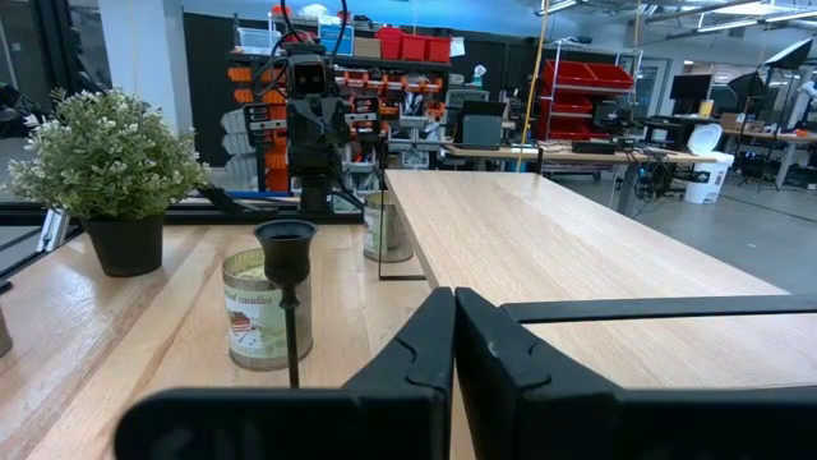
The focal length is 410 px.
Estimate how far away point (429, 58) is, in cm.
233.0
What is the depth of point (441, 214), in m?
0.354
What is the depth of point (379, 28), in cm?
228.0
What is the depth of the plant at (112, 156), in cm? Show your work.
True span ≈ 14.7 cm
Edge pixels: (92, 218), (133, 97)
Span in the image = sqrt((133 - 92)^2 + (218 - 97)^2) = 128 px
Depth = focal length * true span / span in the image = 410 * 14.7 / 128 = 47.1 cm
